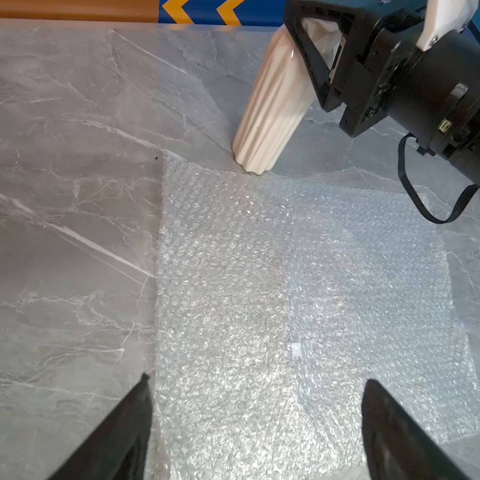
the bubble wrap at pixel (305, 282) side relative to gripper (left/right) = Right.
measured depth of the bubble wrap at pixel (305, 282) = 13.7 inches.
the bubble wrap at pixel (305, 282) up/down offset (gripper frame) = Down 4.7 inches.
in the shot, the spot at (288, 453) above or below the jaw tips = Below.
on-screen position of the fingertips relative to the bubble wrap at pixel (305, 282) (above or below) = Below.
